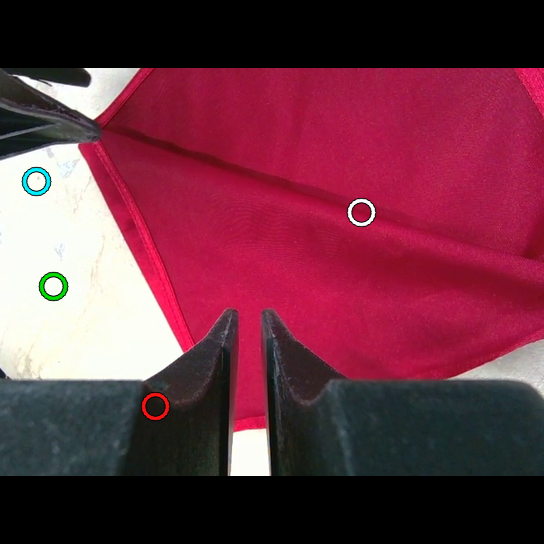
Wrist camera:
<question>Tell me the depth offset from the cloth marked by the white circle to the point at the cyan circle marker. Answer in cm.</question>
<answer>It's 13 cm deeper.</answer>
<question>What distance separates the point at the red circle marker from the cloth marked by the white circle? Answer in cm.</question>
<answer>Roughly 17 cm.</answer>
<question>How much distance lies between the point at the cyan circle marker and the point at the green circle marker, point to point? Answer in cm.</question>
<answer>I'd say 10 cm.</answer>
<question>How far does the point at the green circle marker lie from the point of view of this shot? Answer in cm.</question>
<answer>Around 33 cm.</answer>
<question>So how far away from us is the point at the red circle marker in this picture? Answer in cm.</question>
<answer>I'd say 4 cm.</answer>
